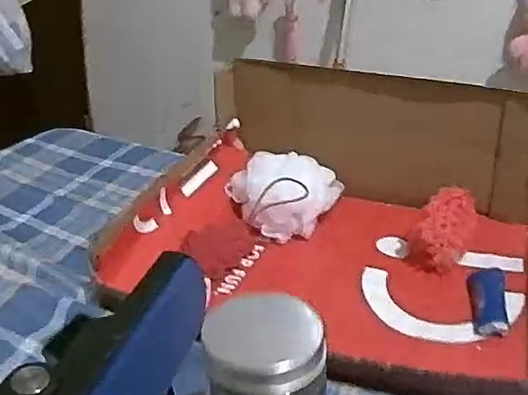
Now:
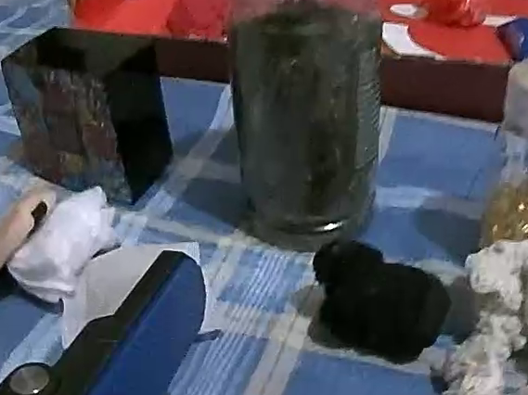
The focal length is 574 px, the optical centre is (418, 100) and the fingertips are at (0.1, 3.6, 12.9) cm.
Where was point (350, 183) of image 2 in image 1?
out of view
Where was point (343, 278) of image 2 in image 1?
out of view
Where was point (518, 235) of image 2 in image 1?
out of view
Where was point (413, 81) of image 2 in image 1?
[371, 373]
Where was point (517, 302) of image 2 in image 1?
out of view
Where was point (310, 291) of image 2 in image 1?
out of view
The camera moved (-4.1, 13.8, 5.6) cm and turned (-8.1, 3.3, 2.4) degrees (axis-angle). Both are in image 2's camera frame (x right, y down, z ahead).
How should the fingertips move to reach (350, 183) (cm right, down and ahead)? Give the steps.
In image 1: out of view, so can't triangulate
Estimated depth ~ 21.5 cm
Right of the camera = (x - centre x) * depth / focal length = (350 - 418) * 21.5 / 574 = -2.5 cm
Down from the camera = (y - centre y) * depth / focal length = (183 - 100) * 21.5 / 574 = 3.1 cm
Offset = (right, down, depth) - fingertips = (-2.5, 3.1, 21.5) - (0.1, 3.6, 12.9) = (-2.6, -0.5, 8.6) cm
Between the fingers? no
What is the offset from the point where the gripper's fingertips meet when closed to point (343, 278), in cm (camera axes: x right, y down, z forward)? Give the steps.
In image 1: out of view, so can't triangulate
Estimated depth ~ 17.1 cm
Right of the camera ~ -2.3 cm
Down from the camera ~ 5.5 cm
Offset = (right, down, depth) - fingertips = (-2.3, 5.5, 17.1) - (0.1, 3.6, 12.9) = (-2.4, 1.9, 4.2) cm
Between the fingers? no
